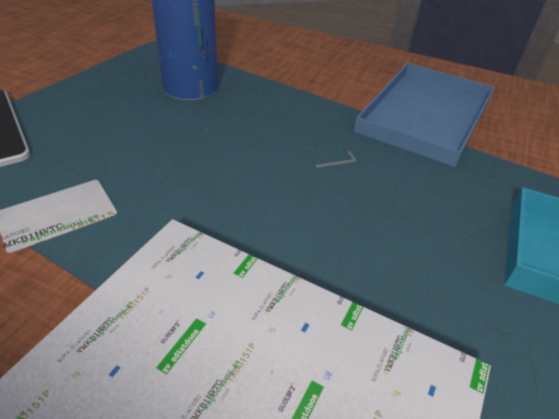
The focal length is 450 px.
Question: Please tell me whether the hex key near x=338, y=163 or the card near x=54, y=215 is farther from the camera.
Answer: The hex key.

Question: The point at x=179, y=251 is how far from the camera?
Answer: 32.0 centimeters.

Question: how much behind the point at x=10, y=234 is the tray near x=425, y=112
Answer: 17.3 centimeters.

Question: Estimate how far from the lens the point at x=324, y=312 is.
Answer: 28.9 centimeters.

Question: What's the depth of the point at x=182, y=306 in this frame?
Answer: 28.6 centimeters.

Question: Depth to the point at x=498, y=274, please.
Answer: 35.4 centimeters.

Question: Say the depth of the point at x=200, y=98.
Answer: 52.2 centimeters.

